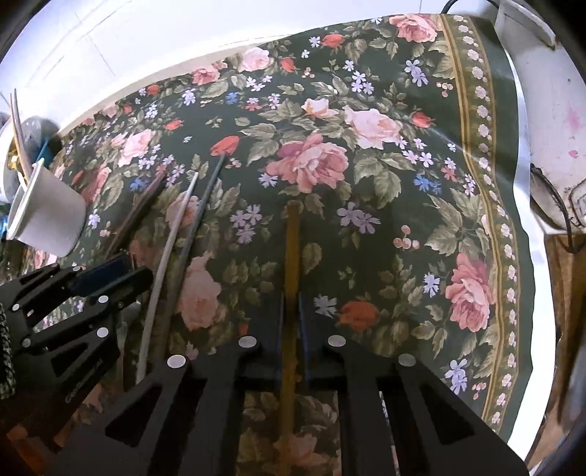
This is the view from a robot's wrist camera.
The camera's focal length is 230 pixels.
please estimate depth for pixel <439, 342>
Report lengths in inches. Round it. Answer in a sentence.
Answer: Pixel <439, 342> lies at roughly 4 inches from the camera.
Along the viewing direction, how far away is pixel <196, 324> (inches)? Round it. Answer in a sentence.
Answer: From where the picture was taken, pixel <196, 324> is about 5 inches away.
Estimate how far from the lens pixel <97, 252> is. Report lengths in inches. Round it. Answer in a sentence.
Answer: The picture puts pixel <97, 252> at a depth of 7 inches.
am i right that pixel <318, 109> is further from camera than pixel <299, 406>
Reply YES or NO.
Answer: YES.
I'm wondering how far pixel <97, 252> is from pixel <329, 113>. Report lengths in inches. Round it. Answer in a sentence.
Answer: The real-world distance between pixel <329, 113> and pixel <97, 252> is approximately 10 inches.
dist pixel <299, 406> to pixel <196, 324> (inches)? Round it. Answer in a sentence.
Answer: As the crow flies, pixel <299, 406> to pixel <196, 324> is 3 inches.
